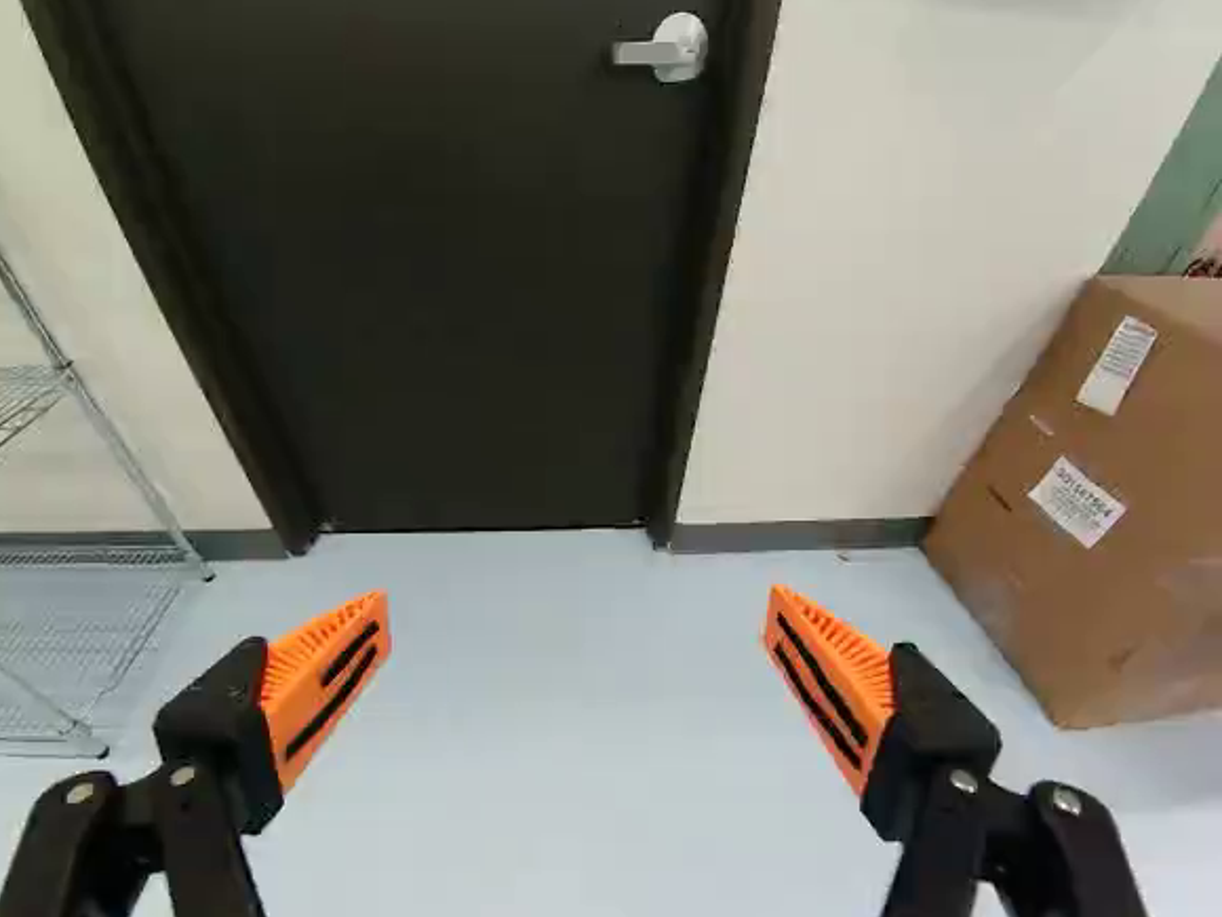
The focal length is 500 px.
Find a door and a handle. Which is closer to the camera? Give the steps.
Door: at (441, 277), depth: about 94.8 cm
Handle: at (662, 47), depth: about 67.9 cm
Depths: 67.9 < 94.8
Closer: handle
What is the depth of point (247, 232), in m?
0.882
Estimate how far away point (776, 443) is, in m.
1.118
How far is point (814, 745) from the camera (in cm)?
89.7
